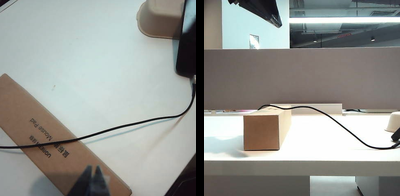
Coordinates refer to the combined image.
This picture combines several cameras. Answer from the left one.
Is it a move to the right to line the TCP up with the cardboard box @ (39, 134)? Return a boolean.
false
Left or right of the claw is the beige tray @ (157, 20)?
right
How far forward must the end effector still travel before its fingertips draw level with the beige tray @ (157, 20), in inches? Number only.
14.7
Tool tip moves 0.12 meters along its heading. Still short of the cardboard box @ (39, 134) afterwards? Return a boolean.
true
